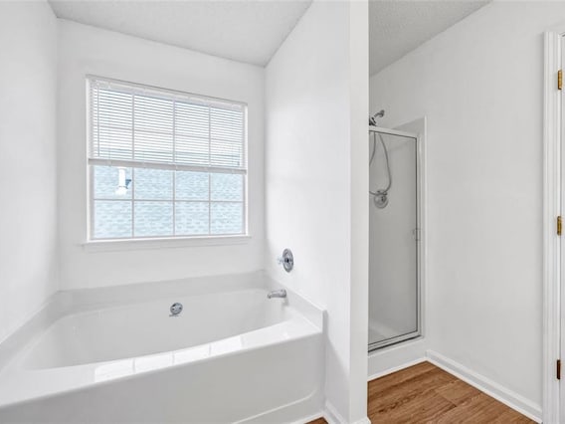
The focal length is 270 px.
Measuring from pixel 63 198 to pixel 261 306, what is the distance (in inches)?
63.5

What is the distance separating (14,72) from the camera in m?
1.35

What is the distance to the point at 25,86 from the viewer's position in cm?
145

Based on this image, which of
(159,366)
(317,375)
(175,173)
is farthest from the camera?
(175,173)

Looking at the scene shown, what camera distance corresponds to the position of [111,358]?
1.87 metres

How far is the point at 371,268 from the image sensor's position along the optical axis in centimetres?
229

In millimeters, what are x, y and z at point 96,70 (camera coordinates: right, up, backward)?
(-1323, 1013, -1981)

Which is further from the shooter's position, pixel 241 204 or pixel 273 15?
pixel 241 204

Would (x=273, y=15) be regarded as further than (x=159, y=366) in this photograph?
Yes

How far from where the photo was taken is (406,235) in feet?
7.45

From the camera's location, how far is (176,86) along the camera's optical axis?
86.9 inches

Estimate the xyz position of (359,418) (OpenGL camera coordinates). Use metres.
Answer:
(0.40, -1.06, -1.40)

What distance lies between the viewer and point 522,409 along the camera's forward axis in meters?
1.52

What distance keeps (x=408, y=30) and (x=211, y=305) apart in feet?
8.39

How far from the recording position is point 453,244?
1.94 metres

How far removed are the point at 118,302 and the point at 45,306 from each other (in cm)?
43

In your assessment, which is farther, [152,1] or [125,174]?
[125,174]

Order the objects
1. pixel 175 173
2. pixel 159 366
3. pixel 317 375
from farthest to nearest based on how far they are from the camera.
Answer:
pixel 175 173 > pixel 317 375 > pixel 159 366

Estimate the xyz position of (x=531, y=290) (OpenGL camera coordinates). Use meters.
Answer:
(1.40, -0.44, -1.51)

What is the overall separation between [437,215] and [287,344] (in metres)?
1.46

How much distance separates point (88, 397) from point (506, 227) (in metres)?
2.29

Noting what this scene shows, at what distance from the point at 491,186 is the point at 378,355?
1.34 m

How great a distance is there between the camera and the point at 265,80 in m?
2.49
